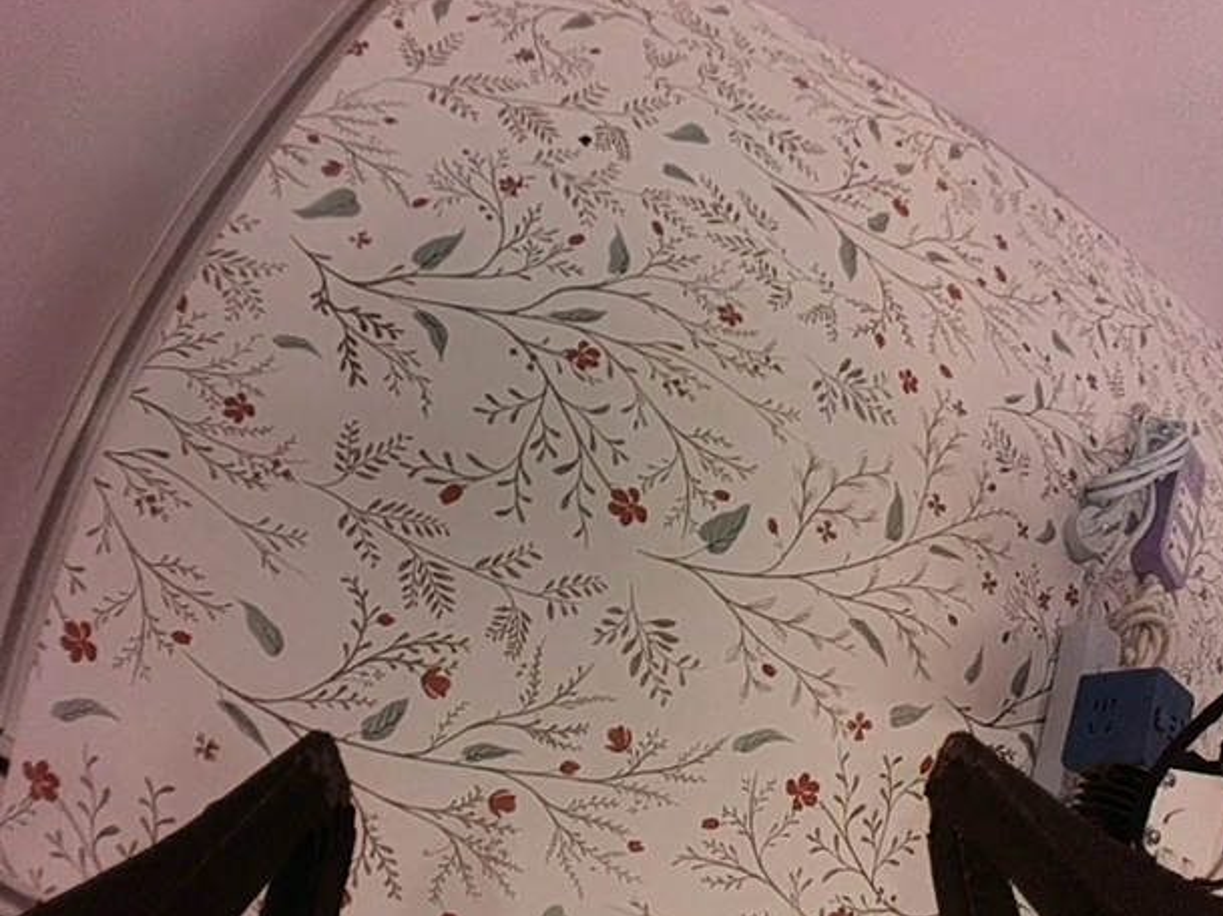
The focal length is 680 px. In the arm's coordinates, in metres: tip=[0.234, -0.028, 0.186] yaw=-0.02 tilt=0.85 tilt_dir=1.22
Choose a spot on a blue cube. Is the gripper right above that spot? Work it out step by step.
Blue cube: at (1127, 714)
Going straight down, the gripper lands at: (478, 711)
Offset right in the image ≈ 0.338 m
Offset up in the image ≈ -0.030 m
Image right, in the arm's axes = (cos(yaw), sin(yaw)) = (cos(-0.02), sin(-0.02)) = (1.000, -0.020)
Image up, in the arm's axes = (-sin(yaw), cos(yaw)) = (0.020, 1.000)
Move = offset right · image right + offset up · image up = 0.338 · (1.000, -0.020) + (-0.030) · (0.020, 1.000) = (0.337, -0.037) m
New position = tip + move = (0.234, -0.028) + (0.337, -0.037) = (0.571, -0.065) m
Length of the move = √(0.337² + (-0.037)²) = 0.339 m
Lined up (within 0.02 m)? 0.339 ≥ 0.02, so no
